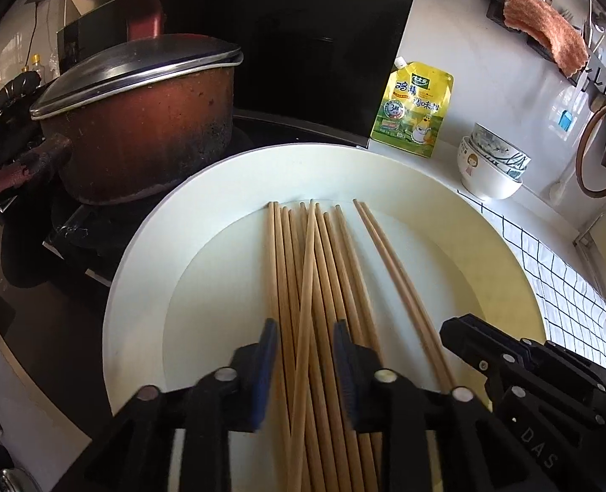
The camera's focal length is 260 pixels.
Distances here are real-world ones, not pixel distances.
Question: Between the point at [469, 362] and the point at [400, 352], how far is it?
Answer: ~0.062m

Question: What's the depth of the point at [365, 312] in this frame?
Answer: ~0.176m

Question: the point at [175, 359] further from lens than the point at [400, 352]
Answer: no

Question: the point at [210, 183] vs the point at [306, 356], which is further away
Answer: the point at [210, 183]

